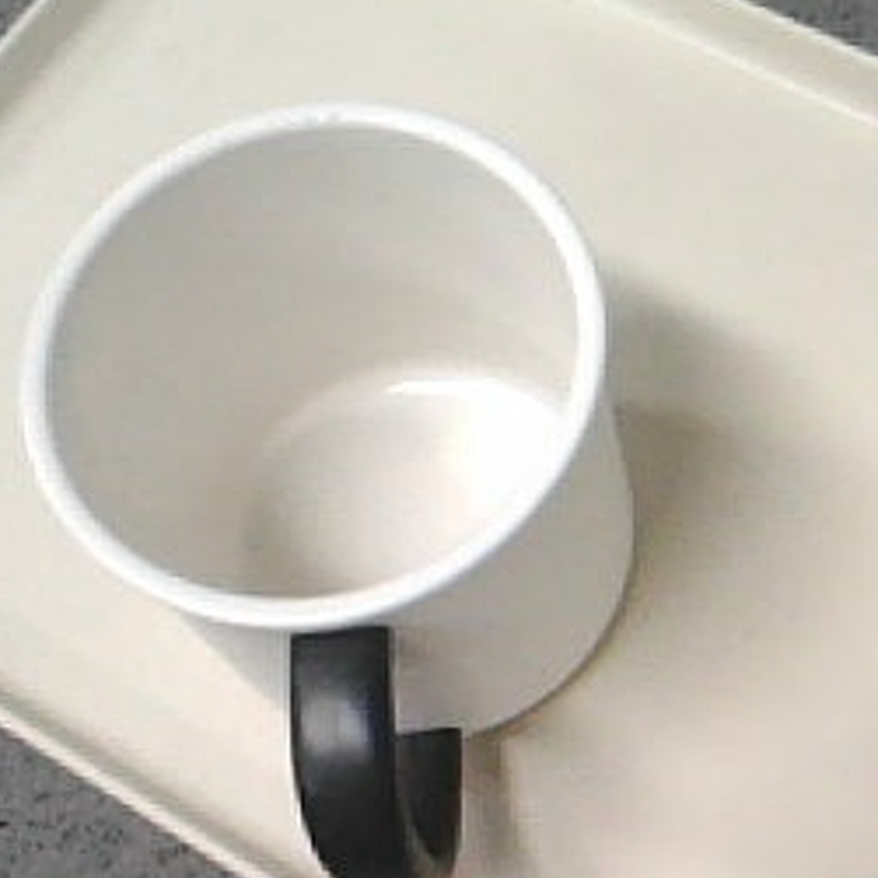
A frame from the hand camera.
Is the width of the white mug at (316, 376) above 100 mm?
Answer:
Nope.
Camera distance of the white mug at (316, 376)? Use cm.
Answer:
Depth: 36.1 cm.
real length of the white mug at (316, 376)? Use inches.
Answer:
Roughly 4.6 in.
